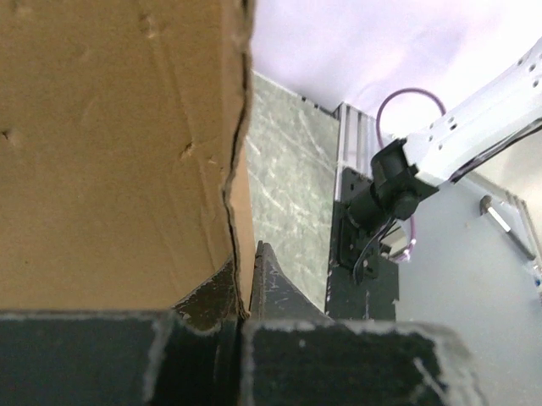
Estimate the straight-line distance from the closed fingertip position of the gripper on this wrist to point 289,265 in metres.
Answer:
0.339

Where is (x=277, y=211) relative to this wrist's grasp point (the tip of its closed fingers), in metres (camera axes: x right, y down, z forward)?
(0.015, -0.006, 0.372)

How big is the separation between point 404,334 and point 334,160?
2.069 ft

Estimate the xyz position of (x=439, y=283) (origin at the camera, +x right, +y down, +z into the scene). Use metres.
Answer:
(0.280, 0.134, 0.602)

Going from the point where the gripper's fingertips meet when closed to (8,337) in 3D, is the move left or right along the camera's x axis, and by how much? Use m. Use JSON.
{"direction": "left", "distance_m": 0.018}

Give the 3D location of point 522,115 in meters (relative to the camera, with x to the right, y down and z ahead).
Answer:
(0.264, -0.092, 0.380)

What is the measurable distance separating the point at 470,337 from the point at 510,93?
0.382 m

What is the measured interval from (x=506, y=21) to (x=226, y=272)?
709 millimetres

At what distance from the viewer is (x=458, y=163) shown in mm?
437

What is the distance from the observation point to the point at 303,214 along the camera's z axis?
543 mm

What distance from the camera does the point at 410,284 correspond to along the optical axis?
56.7 centimetres

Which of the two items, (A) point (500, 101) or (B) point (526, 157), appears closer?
(A) point (500, 101)

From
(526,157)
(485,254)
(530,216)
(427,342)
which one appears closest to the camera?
(427,342)

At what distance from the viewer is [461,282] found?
631 millimetres

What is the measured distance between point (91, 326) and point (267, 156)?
547 mm

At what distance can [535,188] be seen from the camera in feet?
3.110

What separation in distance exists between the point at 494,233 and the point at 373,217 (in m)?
0.411

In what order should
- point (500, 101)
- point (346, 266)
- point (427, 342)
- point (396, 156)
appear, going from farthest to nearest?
point (346, 266) → point (396, 156) → point (500, 101) → point (427, 342)

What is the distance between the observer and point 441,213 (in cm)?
71.8

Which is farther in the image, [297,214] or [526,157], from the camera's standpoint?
[526,157]

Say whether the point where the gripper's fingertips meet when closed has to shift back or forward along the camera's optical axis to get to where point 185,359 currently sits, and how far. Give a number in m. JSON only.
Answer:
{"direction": "back", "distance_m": 0.108}

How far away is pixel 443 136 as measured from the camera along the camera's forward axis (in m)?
0.435

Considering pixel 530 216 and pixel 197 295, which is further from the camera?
pixel 530 216

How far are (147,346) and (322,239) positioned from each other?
1.675 ft

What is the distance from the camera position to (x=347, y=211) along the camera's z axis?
0.568m

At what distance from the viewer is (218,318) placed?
74 mm

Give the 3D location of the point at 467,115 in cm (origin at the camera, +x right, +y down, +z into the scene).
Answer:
(22.4, -10.0, 41.6)
